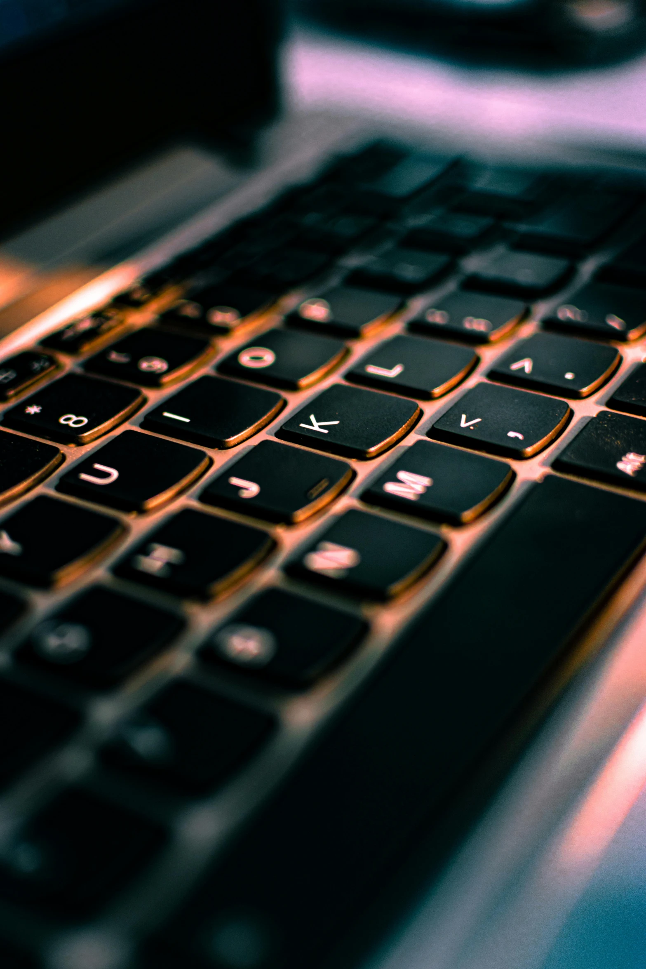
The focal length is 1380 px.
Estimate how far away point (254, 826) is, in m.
0.12
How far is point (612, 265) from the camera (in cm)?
20.0
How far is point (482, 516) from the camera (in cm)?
15.1
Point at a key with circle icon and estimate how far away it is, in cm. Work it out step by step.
Position in the image: (286, 360)
Edge pixels: (218, 366), (346, 353)
Size in the image = √((346 − 218)² + (366 − 353)²) = 129 px
Physical size ≈ 1.7 cm
Depth = focal length × physical size ÷ size in the image = 1380 × 1.7 ÷ 129 = 18.2 cm
